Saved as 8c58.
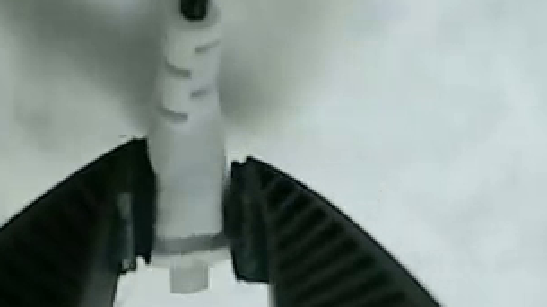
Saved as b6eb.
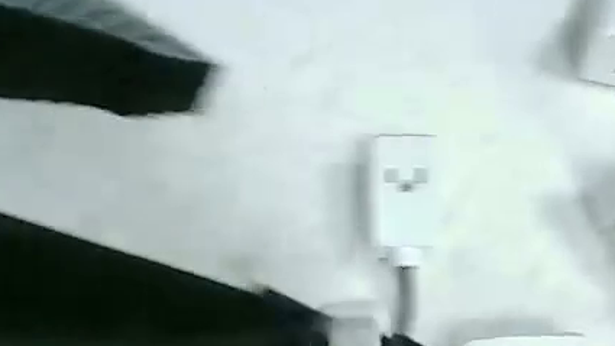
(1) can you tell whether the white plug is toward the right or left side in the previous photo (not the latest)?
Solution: left
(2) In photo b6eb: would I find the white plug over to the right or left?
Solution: right
